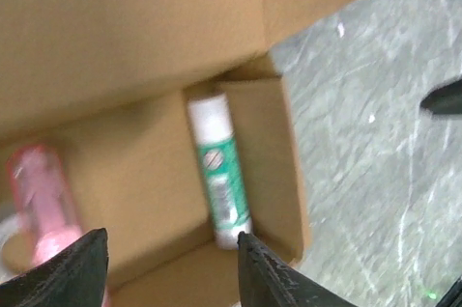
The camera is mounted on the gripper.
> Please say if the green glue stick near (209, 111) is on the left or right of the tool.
right
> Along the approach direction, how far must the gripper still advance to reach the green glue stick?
roughly 7.9cm
